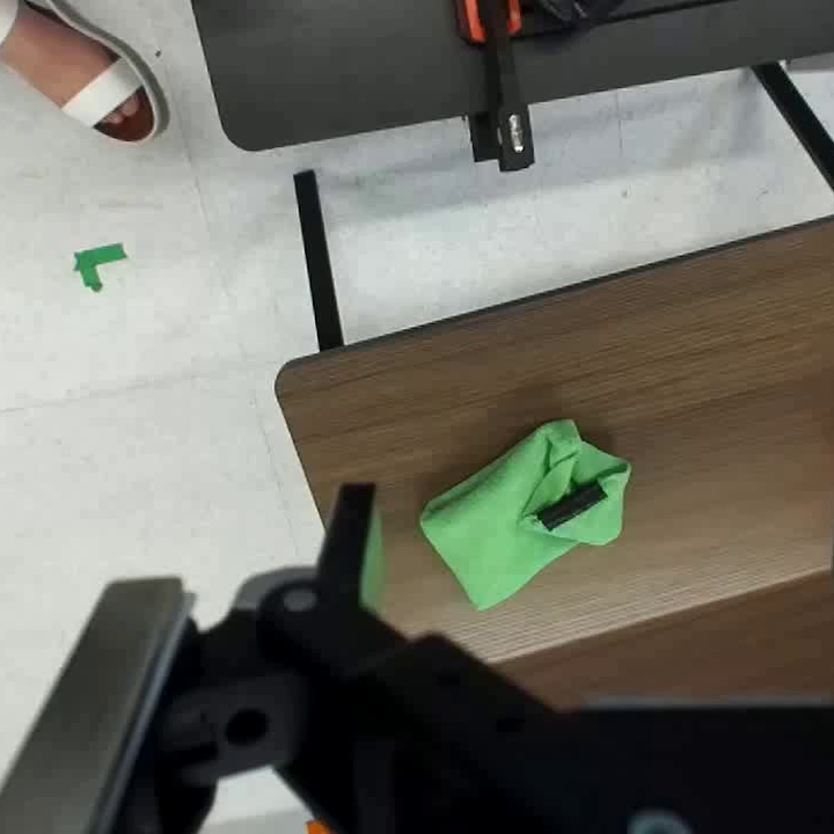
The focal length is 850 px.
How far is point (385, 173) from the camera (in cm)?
126.0
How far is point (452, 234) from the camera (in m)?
1.305
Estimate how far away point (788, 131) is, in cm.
128.6
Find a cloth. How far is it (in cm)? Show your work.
Position in the image: (502, 525)
Edges: (450, 568), (615, 457)
Span in the image = sqrt((615 - 450)**2 + (568 - 457)**2) = 199 px
Physical span ~ 15.3 cm
Depth = focal length * physical span / span in the image = 850 * 15.3 / 199 = 65.4 cm
